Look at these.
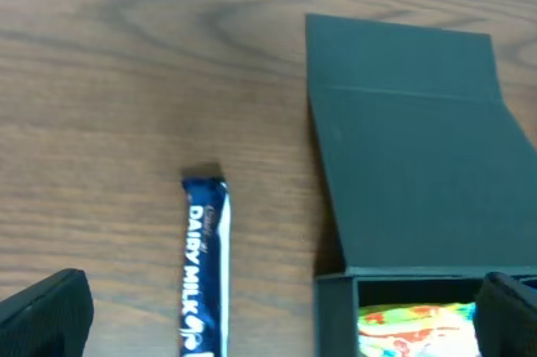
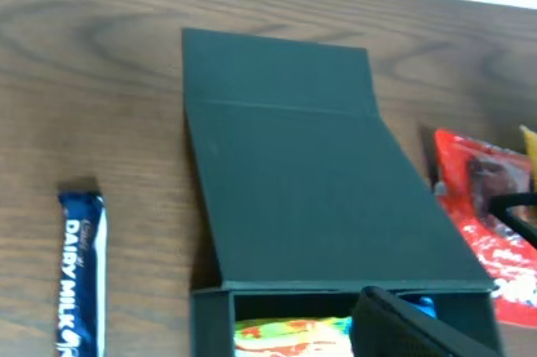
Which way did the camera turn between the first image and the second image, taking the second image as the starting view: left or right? left
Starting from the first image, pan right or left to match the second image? right
